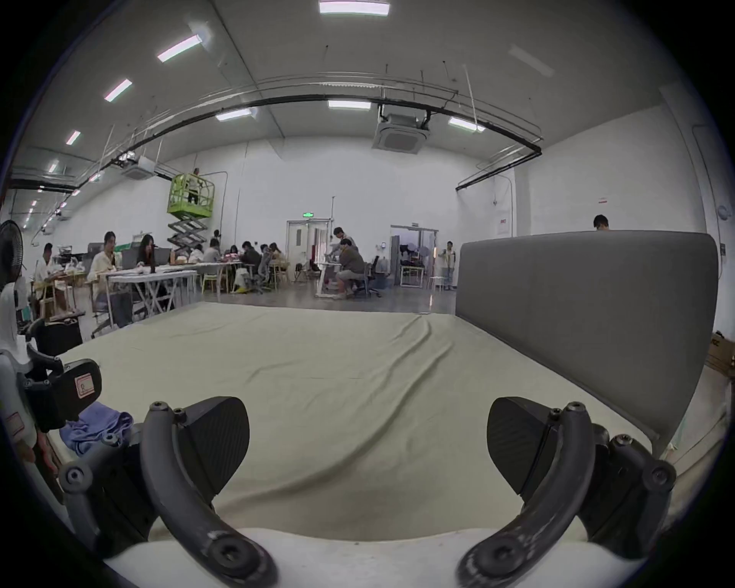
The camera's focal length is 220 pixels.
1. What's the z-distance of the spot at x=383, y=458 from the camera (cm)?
I'd estimate 31.8 cm.
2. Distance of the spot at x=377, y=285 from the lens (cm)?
I'd say 640.2 cm.
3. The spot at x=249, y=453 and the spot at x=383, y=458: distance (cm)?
Looks like 24.5 cm.
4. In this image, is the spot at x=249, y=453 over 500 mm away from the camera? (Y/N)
N
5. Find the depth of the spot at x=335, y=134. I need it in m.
Looks like 6.244 m.
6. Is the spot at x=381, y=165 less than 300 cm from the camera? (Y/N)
N
